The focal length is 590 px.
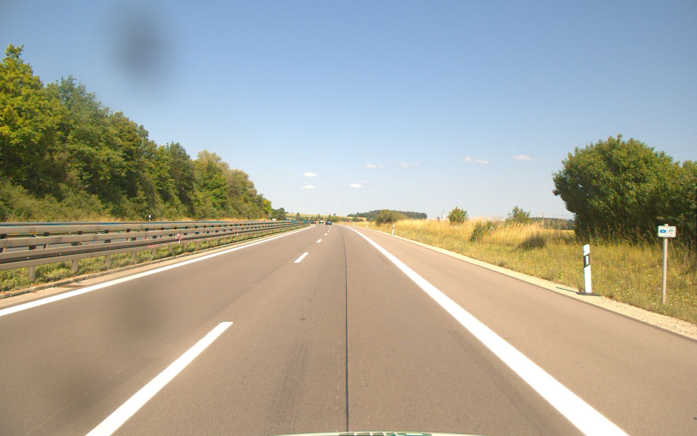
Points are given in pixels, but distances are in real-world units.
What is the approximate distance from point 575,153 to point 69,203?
45.7 metres

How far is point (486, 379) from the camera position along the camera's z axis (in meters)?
5.59

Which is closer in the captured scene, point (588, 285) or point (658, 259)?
point (588, 285)

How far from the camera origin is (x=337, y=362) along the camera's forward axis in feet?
20.2

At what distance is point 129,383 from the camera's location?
5354 mm

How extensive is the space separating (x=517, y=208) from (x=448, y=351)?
29.8 metres

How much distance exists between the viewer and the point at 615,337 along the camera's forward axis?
7.87 m

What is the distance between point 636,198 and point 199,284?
14382 millimetres

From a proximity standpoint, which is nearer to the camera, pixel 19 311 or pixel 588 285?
pixel 19 311

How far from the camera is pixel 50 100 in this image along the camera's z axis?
161 feet

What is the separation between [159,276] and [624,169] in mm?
15971

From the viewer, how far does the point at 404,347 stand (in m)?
7.03

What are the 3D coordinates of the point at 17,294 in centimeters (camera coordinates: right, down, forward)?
(-641, 146, 1117)

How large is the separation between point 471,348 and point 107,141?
61.1 meters

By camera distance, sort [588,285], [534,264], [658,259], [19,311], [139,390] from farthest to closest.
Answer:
1. [534,264]
2. [658,259]
3. [588,285]
4. [19,311]
5. [139,390]

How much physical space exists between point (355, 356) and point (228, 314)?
3394 millimetres

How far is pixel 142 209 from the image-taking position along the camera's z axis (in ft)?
237

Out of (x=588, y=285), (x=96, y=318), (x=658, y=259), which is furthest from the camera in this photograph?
(x=658, y=259)

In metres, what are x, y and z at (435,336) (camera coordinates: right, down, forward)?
(1.08, 1.54, 7.77)

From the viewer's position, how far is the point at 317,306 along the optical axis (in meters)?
10.2

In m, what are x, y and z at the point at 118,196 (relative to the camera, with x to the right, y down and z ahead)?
(-26.79, -1.98, 66.68)

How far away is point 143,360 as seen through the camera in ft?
20.7

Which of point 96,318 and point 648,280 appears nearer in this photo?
point 96,318
